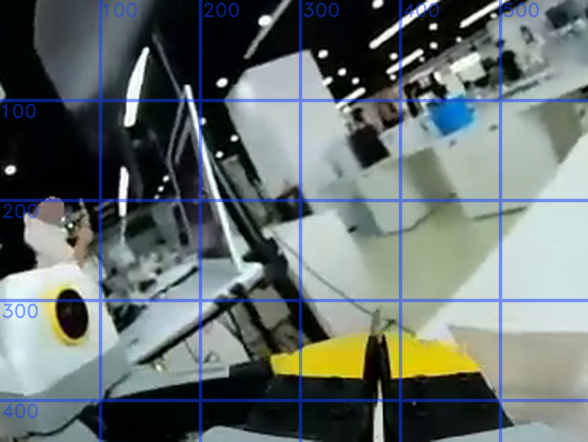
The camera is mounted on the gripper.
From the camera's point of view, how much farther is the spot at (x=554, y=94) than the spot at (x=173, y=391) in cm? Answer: 185.2
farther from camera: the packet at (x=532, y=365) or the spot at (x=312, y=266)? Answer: spot at (x=312, y=266)
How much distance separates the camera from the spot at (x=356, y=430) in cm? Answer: 6.7
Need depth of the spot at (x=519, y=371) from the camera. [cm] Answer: 10.8
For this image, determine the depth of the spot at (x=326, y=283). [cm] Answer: 205.1
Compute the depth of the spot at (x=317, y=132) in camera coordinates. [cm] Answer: 449.6
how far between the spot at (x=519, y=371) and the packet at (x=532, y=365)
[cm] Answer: 0.7
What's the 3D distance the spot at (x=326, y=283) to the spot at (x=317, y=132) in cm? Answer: 280.5
